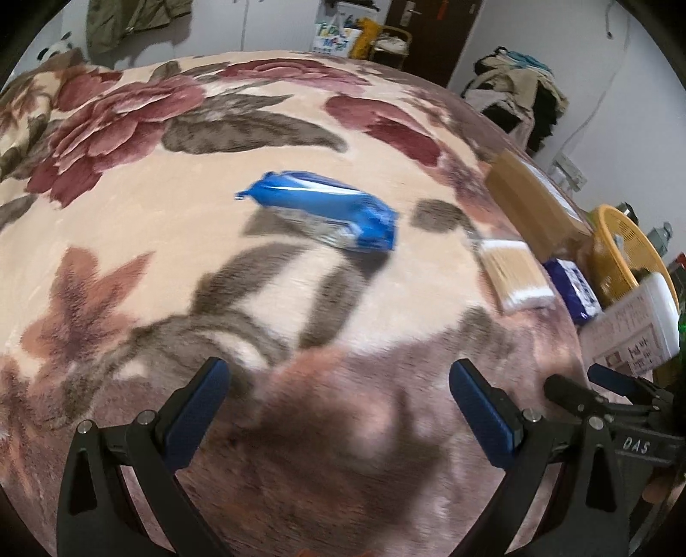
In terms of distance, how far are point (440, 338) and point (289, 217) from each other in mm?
141

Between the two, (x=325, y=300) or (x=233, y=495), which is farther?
(x=325, y=300)

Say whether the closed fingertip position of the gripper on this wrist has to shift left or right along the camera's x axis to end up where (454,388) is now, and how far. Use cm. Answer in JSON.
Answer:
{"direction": "right", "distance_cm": 4.9}

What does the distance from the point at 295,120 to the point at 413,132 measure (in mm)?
183

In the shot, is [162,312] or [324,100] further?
[324,100]

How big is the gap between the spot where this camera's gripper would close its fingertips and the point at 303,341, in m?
0.04

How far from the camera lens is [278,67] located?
1.736 ft

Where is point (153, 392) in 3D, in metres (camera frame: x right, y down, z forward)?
(-0.111, 0.062, 0.117)

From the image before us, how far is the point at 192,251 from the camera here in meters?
0.18

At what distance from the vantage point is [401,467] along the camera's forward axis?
13.6cm

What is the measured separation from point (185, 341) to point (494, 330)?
0.758 ft

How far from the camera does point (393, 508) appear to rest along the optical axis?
0.12 m

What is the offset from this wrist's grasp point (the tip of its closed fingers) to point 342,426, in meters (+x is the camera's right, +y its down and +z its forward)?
(0.001, 0.049, 0.013)

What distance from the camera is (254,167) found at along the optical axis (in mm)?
255

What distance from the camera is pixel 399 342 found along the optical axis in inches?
7.04

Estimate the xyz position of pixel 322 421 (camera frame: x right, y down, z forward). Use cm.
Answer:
(-1.2, 8.0, 14.2)

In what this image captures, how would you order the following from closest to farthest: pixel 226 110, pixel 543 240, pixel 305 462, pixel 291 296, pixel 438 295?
pixel 305 462, pixel 291 296, pixel 438 295, pixel 543 240, pixel 226 110

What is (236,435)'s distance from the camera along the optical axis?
12.3 cm

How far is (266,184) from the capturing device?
15.4 cm

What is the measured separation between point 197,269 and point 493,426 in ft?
0.63

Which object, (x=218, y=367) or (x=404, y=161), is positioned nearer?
(x=218, y=367)

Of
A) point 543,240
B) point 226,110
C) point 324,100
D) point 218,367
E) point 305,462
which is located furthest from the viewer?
point 324,100

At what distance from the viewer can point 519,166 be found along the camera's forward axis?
0.29 metres

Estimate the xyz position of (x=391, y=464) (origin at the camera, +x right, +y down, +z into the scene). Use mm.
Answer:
(31, 111, 136)

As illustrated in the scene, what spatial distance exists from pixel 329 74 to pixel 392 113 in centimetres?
30.2

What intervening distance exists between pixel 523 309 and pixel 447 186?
0.577 ft

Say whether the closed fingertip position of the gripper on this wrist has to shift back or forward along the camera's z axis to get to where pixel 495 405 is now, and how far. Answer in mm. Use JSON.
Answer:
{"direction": "back", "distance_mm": 58}
